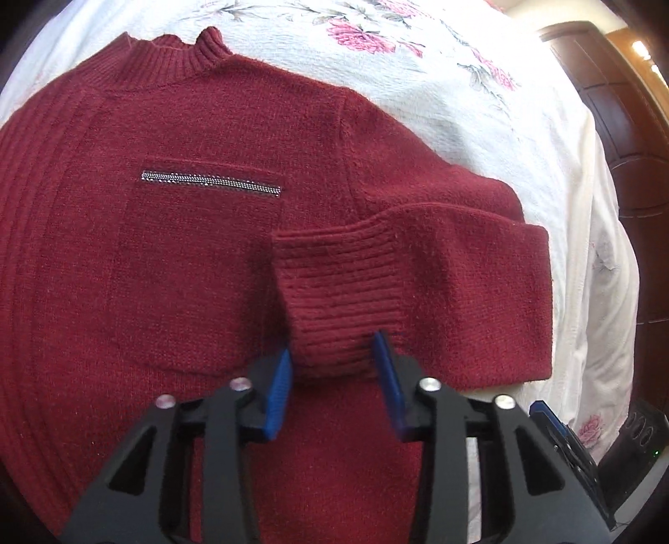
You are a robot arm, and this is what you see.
The camera sees the point at (281, 229) at a depth of 12.4 centimeters.
The estimated distance from the point at (267, 324) to the point at (281, 229) is 4.6 centimeters.
Looking through the camera, the point at (200, 88) is about 11.9 centimeters away.
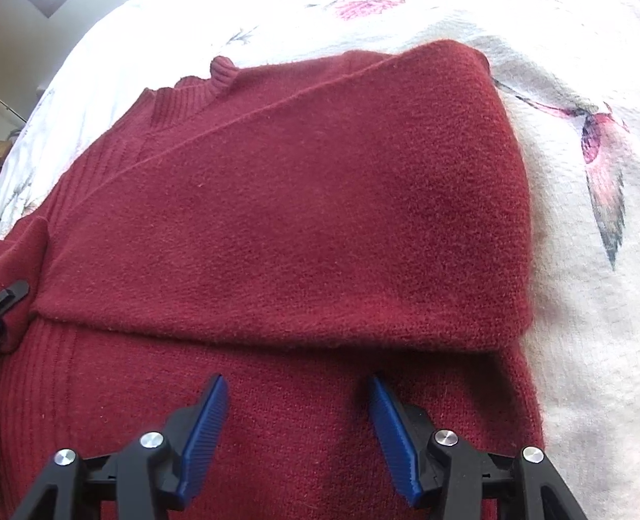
The camera sees the point at (490, 337) at a depth of 9.0 centimeters.
The estimated distance from the point at (244, 71) to the point at (155, 417) is 24.5 centimeters.
Looking through the camera, the point at (142, 393) is about 12.3 centimeters away.
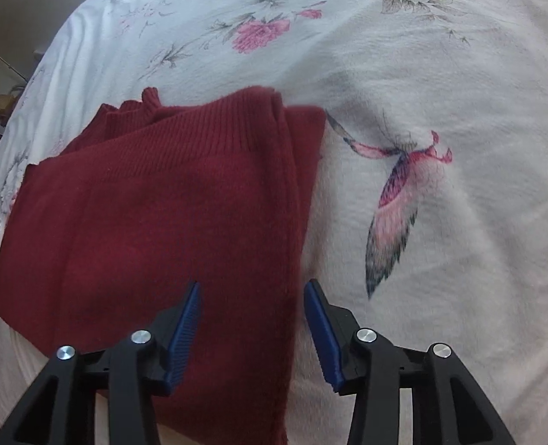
The camera sees the point at (277, 292) at a depth of 15.1 centimeters.
The estimated distance from the point at (373, 311) to the point at (277, 292) is 5.9 centimeters.
Looking through the camera, the point at (93, 149) is about 27.0 centimeters away.
